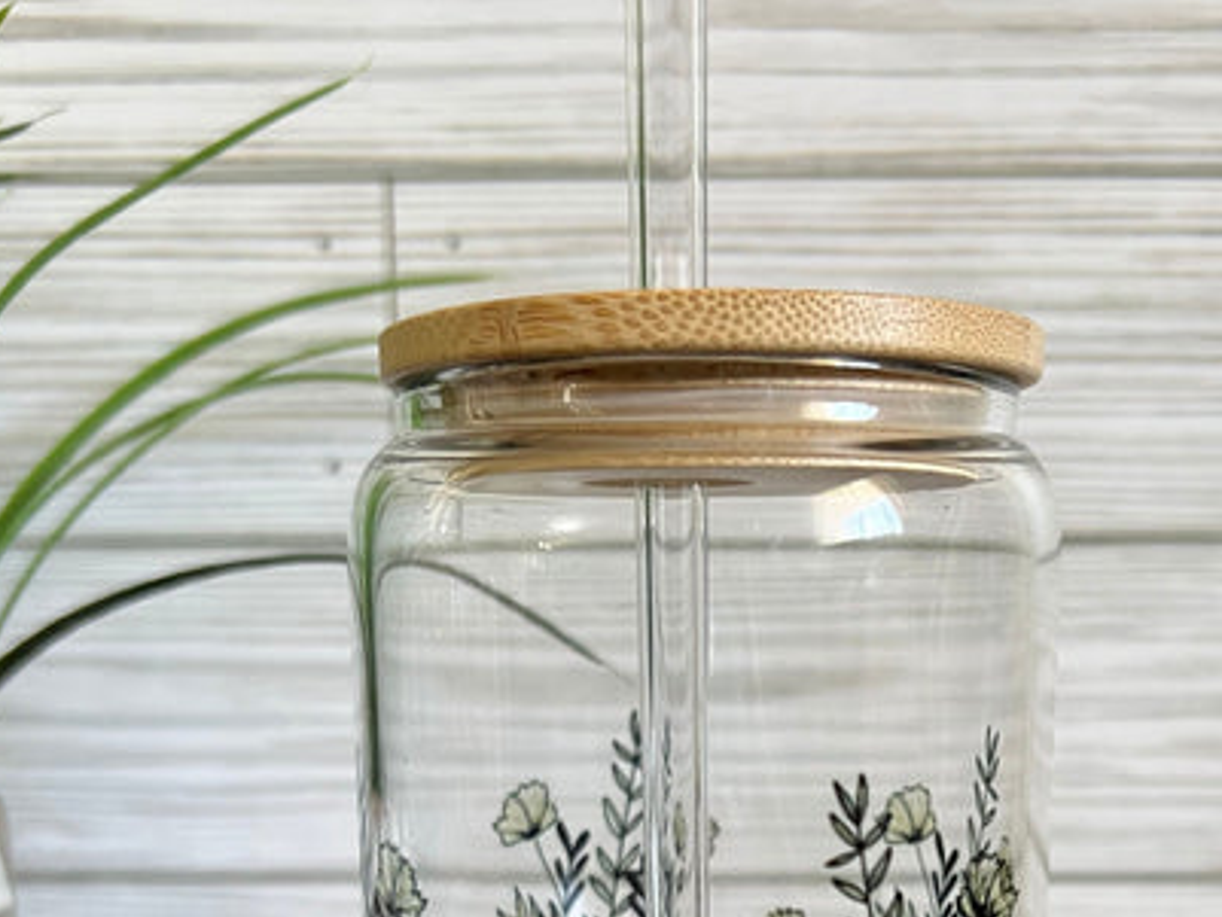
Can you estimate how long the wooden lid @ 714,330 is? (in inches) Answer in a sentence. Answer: The span of the wooden lid @ 714,330 along its longest direction is 2.5 in.
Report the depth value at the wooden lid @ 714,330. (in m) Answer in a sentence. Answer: The wooden lid @ 714,330 appears at a camera distance of 0.273 m.
